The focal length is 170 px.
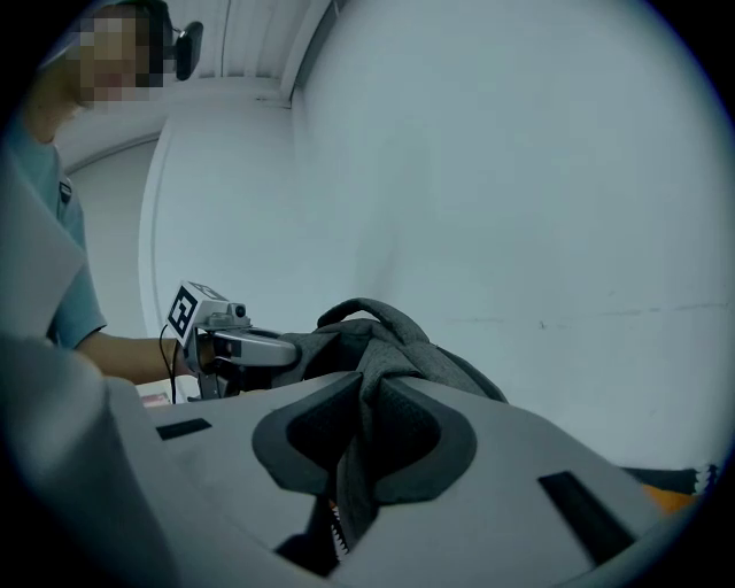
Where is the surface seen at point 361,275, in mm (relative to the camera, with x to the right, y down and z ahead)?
(-26, -60, 643)

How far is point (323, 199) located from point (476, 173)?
72.8 centimetres

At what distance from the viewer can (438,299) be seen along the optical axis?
38.9cm

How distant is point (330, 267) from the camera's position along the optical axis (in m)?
0.84

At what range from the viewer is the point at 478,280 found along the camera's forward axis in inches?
11.84

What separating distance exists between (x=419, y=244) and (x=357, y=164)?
0.39 meters

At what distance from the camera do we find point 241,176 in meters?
0.81

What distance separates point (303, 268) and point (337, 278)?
323 millimetres

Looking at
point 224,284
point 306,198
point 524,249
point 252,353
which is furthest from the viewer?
point 306,198

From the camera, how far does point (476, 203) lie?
0.893 ft

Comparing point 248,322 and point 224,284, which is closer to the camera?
point 248,322

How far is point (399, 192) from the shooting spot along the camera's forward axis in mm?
420

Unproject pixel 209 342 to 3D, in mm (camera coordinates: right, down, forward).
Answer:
(-198, 65, 167)

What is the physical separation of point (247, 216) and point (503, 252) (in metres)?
1.16

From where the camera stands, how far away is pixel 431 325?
0.42 meters

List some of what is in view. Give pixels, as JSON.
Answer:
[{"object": "cloth", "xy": [373, 391]}]

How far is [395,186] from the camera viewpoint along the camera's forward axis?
1.394ft

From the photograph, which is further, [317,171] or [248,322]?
[317,171]
